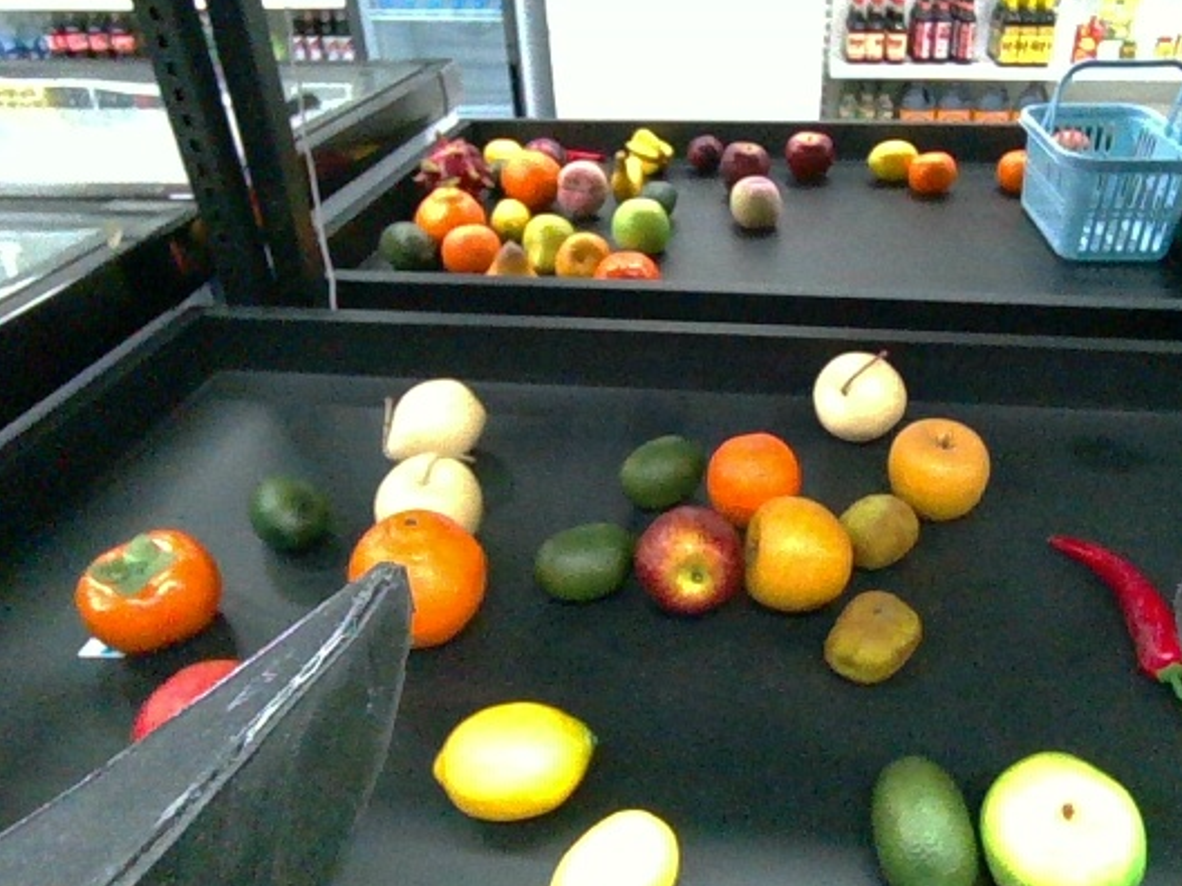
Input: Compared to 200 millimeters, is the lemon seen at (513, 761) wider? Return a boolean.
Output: false
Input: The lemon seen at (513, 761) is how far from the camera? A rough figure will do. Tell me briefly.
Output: Maybe 524 millimeters.
